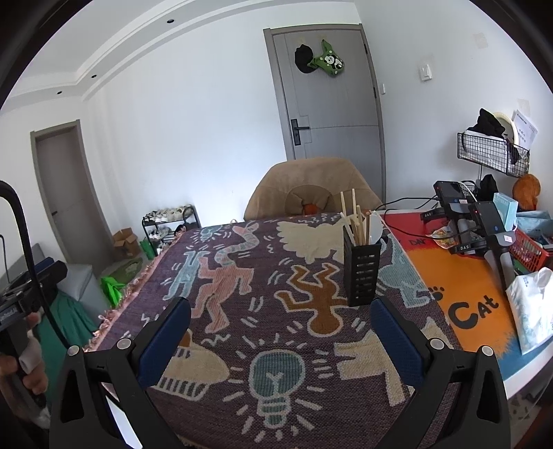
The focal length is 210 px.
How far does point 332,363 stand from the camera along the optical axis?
0.846 feet

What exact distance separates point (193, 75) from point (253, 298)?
2.080m

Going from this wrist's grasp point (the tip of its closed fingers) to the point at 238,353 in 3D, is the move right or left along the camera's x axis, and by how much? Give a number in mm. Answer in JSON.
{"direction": "left", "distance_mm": 64}

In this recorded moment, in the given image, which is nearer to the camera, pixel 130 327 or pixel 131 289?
pixel 130 327

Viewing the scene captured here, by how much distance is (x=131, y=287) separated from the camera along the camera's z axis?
0.477 metres

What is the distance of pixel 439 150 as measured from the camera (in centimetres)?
79.9

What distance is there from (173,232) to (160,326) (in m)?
2.340

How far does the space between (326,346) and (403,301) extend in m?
0.164

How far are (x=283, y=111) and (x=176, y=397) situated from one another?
6.222 feet

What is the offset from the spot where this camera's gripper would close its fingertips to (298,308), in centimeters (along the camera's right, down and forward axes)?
(3.3, 9.0, 23.6)

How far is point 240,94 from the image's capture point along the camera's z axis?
1.536 m

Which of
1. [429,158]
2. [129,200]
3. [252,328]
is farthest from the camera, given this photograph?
[129,200]

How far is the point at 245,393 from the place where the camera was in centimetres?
23.2

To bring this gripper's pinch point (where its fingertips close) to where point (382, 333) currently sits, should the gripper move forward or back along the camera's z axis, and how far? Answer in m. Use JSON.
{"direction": "back", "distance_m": 0.040}

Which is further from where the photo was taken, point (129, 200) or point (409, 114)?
point (129, 200)

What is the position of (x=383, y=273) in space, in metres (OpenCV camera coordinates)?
(0.214, 0.073, 0.401)

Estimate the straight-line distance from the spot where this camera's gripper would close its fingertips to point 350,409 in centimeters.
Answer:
20.4

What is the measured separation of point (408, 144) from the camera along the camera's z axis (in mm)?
1152

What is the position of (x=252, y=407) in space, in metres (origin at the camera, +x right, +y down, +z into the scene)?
(-0.036, 0.222, 0.212)

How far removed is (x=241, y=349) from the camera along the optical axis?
0.984ft

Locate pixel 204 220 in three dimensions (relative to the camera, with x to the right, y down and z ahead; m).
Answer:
(-0.804, -0.189, 2.178)

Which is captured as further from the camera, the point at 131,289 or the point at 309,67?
the point at 309,67

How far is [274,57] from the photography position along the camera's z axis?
1.331m

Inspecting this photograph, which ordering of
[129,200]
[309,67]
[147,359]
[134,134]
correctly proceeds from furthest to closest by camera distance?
1. [129,200]
2. [134,134]
3. [309,67]
4. [147,359]

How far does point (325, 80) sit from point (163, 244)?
7.613 feet

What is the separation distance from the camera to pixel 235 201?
2041mm

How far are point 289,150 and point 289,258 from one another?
147.9cm
